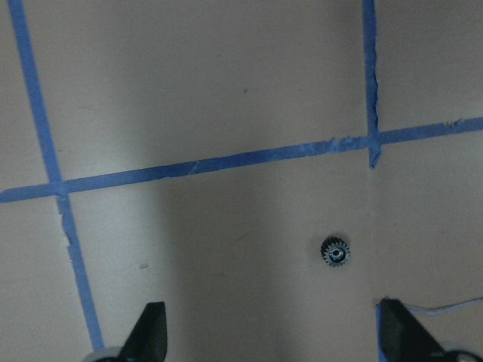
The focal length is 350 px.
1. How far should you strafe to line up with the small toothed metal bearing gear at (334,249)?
6.0 centimetres right
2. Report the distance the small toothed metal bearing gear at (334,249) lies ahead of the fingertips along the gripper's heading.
12.1 centimetres
